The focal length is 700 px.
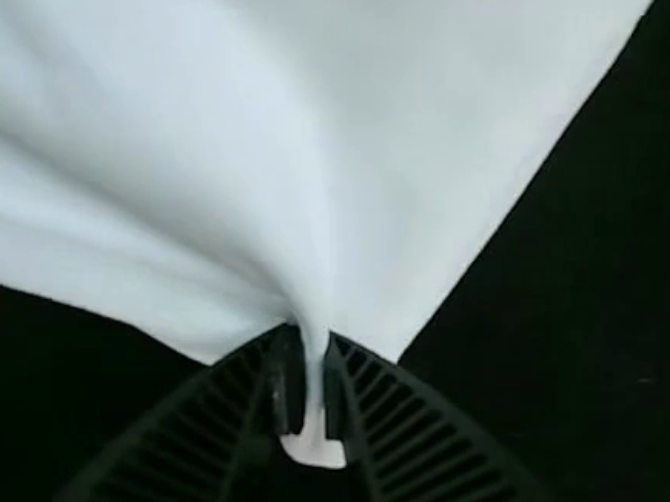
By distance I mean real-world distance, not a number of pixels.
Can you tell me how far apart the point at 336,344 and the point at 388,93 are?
4.6 centimetres

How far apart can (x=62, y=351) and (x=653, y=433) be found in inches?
4.98

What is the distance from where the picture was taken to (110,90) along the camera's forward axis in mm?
122

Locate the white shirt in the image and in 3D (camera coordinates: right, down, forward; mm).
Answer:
(256,68), at (-14, -33, 125)

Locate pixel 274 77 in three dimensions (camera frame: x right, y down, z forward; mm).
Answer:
(-11, -31, 126)

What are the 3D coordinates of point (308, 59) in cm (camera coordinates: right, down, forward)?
(-0.5, -3.4, 12.5)

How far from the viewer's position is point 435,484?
0.297 feet

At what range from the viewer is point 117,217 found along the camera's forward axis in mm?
132

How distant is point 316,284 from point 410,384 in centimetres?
3.3

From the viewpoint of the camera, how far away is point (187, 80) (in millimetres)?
124

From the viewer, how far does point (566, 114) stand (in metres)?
0.123

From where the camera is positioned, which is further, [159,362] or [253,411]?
[159,362]

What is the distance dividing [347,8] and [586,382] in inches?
3.53

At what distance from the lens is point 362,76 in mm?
125

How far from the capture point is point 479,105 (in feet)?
0.411

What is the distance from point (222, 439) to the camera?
9.8 cm

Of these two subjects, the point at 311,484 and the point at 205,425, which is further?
the point at 311,484

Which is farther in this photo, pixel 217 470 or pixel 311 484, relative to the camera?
pixel 311 484
